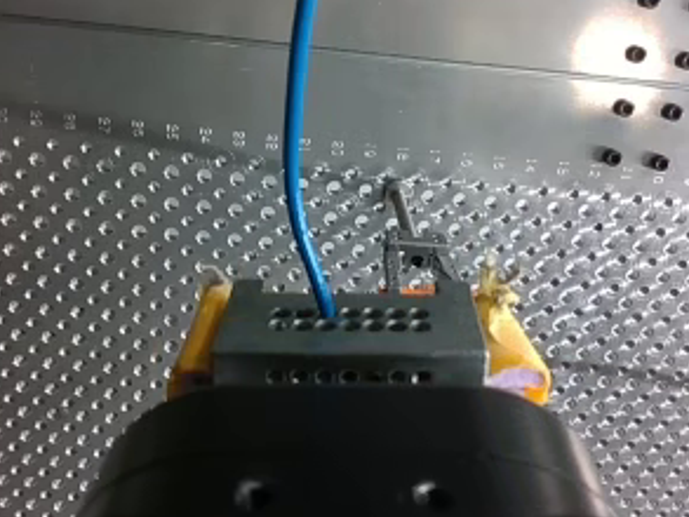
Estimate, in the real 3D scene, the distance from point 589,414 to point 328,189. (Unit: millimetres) 249 millimetres
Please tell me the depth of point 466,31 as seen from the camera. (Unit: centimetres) 40.7 centimetres
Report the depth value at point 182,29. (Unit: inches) 15.9 inches
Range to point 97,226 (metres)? 0.446 metres
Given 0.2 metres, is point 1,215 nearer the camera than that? no
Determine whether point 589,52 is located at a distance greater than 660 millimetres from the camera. no
